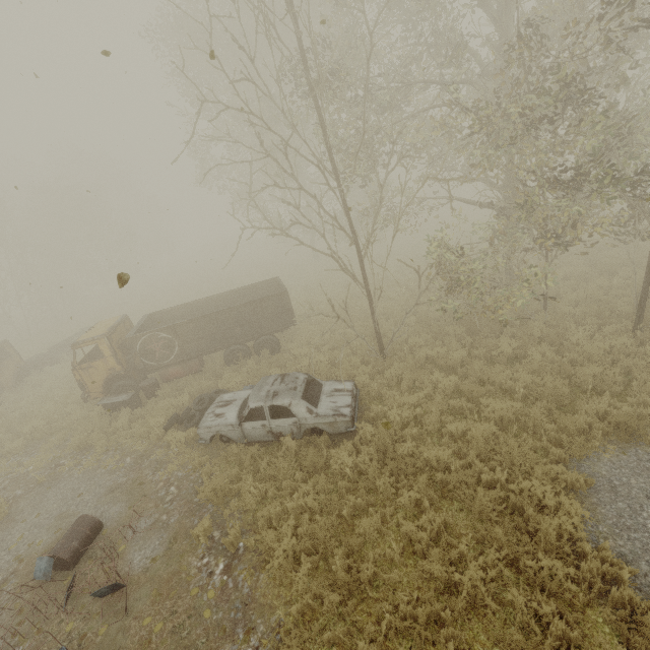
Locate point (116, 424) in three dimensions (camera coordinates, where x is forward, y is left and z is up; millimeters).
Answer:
(10609, 6813, -3233)

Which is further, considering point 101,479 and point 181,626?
point 101,479

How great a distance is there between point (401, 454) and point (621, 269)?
1230cm

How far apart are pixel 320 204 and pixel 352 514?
732 centimetres

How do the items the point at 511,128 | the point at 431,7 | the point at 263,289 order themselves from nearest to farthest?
the point at 511,128, the point at 431,7, the point at 263,289

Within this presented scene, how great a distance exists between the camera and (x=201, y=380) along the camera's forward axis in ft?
39.0

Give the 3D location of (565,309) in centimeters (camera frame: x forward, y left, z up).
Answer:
(1074, -794, 52)

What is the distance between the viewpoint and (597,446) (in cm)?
630

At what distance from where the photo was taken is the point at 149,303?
2666 centimetres

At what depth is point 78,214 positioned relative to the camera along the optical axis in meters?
29.6

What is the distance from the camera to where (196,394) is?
1185 centimetres

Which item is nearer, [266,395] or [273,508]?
[273,508]

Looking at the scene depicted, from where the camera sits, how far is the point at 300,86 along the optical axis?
1055 centimetres

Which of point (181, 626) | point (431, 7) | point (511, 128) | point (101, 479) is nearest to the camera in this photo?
point (181, 626)

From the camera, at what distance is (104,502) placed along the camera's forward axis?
8.07 m

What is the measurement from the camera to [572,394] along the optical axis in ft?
25.0

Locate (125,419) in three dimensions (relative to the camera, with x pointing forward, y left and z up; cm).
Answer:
(1059, 650, -309)

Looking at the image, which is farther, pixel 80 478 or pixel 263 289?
pixel 263 289

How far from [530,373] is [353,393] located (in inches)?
180

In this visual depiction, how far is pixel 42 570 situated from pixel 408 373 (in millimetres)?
9013

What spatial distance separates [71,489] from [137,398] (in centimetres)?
337

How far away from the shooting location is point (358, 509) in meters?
6.36
